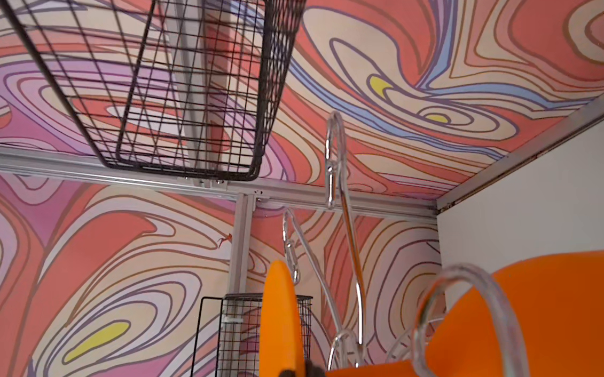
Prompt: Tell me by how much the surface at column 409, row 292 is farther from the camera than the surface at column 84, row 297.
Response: Roughly 12.3 cm

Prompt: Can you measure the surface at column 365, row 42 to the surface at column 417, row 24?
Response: Roughly 5.4 cm

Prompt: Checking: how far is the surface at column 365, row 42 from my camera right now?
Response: Roughly 38.5 cm

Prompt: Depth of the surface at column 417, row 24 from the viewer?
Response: Roughly 35.9 cm

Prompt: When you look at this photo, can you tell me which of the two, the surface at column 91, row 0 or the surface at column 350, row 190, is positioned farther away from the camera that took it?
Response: The surface at column 350, row 190

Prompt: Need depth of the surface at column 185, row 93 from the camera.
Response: Roughly 41.2 cm

